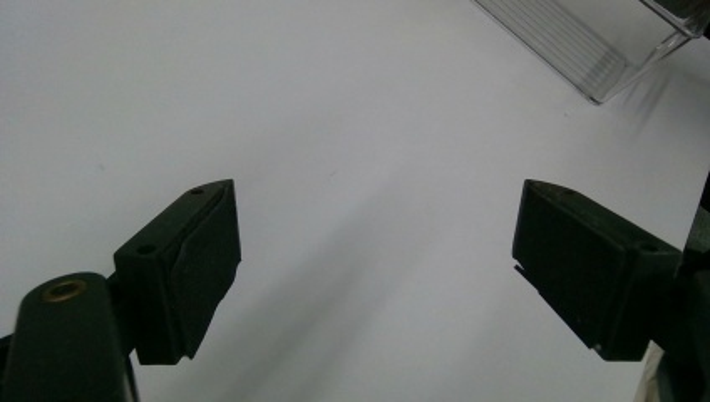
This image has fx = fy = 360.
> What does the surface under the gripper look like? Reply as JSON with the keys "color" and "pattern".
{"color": "white", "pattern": "plain"}
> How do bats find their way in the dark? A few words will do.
Mostly by echolocation
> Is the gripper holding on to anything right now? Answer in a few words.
No, nothing
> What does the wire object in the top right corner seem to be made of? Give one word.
metal
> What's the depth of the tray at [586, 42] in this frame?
335mm
